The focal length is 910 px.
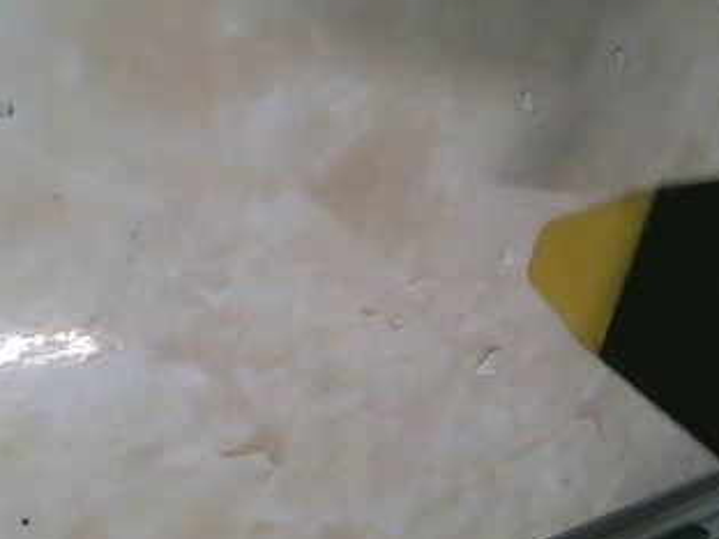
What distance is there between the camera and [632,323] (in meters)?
0.187

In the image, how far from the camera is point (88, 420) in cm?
21.4

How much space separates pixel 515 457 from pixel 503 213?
124mm

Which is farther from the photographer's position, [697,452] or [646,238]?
[697,452]

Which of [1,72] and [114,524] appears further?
[114,524]

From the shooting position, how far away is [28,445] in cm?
20.3

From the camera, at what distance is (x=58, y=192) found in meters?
0.187

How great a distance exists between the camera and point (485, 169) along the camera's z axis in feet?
0.977

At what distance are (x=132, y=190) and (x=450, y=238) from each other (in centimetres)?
12.5

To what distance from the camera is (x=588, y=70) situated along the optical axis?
32.0cm

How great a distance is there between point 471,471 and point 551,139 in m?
0.133

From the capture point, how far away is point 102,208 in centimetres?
19.6

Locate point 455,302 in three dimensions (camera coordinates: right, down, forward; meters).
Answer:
(0.031, 0.012, 0.312)

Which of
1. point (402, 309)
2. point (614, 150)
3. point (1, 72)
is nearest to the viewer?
point (1, 72)

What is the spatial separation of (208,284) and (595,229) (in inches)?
3.65

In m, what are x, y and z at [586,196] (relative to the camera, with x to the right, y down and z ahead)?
(0.083, -0.026, 0.350)

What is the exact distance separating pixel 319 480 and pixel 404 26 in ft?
0.465

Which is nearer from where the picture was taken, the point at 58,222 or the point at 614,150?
the point at 58,222

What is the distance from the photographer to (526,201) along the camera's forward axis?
1.054 ft

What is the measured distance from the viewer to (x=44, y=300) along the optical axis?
0.193 m

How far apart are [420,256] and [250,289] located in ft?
0.228

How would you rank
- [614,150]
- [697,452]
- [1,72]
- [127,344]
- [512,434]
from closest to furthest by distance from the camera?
[1,72] → [127,344] → [614,150] → [512,434] → [697,452]

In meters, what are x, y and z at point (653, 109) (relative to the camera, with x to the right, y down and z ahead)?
(0.110, -0.060, 0.362)
